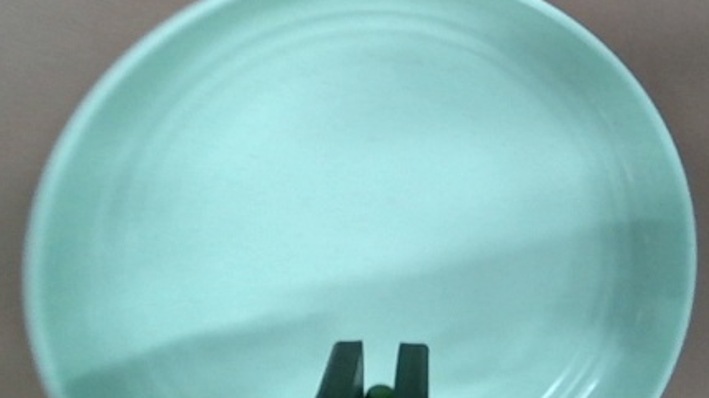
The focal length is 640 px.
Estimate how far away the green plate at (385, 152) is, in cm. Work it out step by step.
Actual span: about 19.2 cm
Opposite edges: (33, 208), (689, 208)
Span in pixels = 689 - 33 = 656 px
Depth = focal length * actual span / span in pixels = 640 * 19.2 / 656 = 18.7 cm
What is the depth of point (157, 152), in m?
0.186
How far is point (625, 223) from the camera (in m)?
0.210
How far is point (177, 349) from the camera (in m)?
0.204
